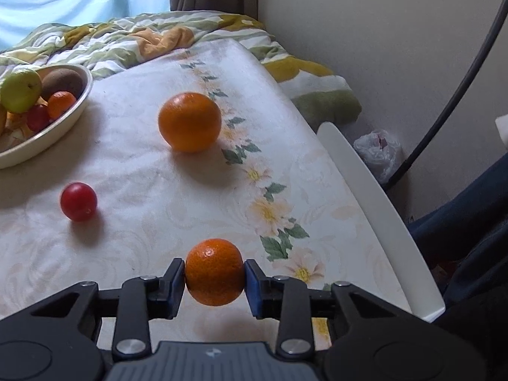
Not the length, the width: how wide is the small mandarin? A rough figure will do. approximately 3 cm
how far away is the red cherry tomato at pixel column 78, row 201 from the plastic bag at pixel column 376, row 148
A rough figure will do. approximately 71 cm
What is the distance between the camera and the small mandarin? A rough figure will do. approximately 12 cm
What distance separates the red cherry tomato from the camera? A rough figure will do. approximately 19 cm
